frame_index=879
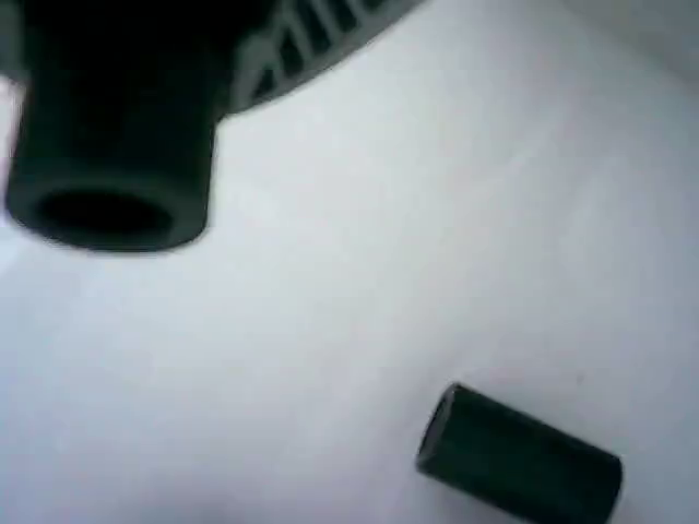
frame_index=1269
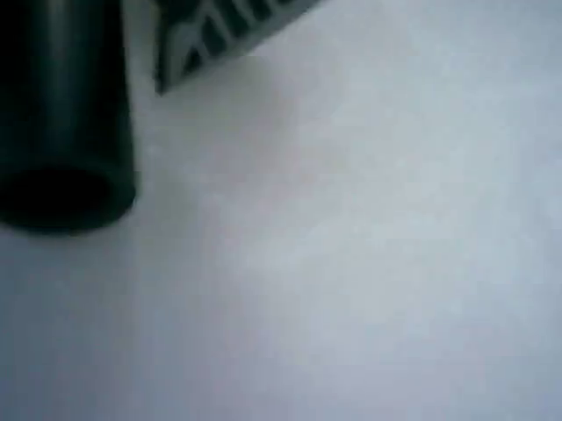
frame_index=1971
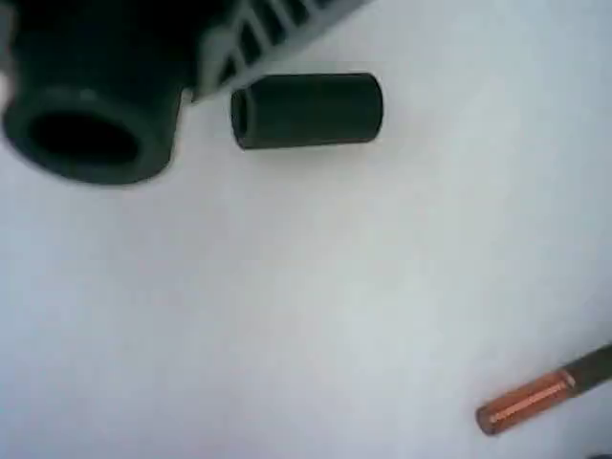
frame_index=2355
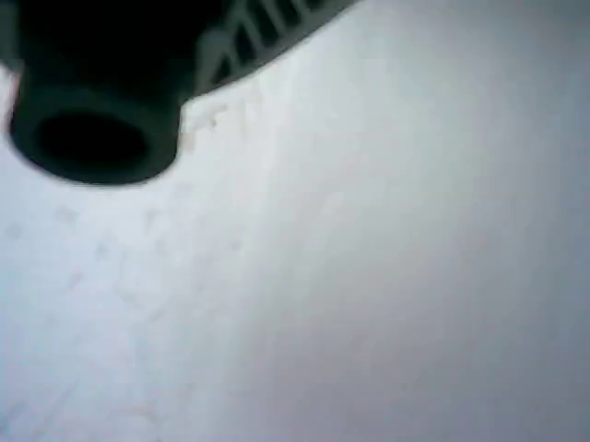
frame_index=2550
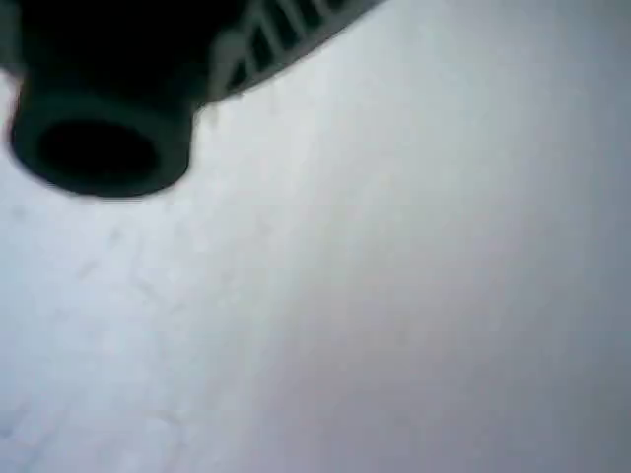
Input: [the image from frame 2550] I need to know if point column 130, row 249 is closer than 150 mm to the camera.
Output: No
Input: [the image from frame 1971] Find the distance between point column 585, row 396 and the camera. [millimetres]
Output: 195 mm
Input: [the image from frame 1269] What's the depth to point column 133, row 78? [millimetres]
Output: 131 mm
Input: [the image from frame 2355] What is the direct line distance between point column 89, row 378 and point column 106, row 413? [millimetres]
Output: 22 mm
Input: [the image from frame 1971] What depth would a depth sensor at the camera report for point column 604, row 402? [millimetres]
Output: 192 mm
